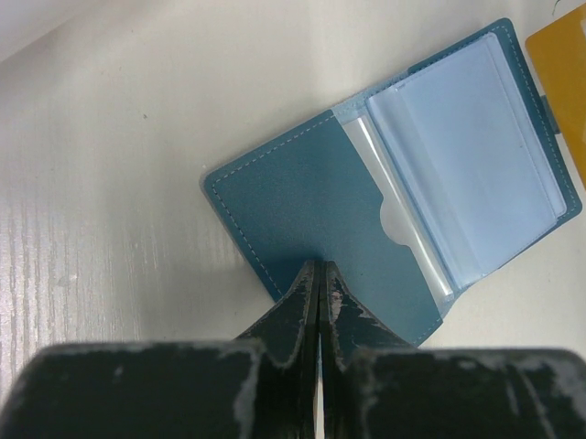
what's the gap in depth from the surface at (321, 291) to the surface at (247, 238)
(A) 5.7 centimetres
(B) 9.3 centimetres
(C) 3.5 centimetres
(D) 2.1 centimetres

(C)

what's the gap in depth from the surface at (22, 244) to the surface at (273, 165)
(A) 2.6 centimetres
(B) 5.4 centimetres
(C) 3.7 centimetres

(A)

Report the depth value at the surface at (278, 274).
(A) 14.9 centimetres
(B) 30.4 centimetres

(A)

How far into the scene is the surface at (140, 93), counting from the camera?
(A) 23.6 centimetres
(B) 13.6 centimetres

(B)

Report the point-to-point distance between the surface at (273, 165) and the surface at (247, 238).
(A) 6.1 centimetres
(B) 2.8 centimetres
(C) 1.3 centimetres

(B)

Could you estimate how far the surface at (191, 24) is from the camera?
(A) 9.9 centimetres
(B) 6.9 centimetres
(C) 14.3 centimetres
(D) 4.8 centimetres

(C)

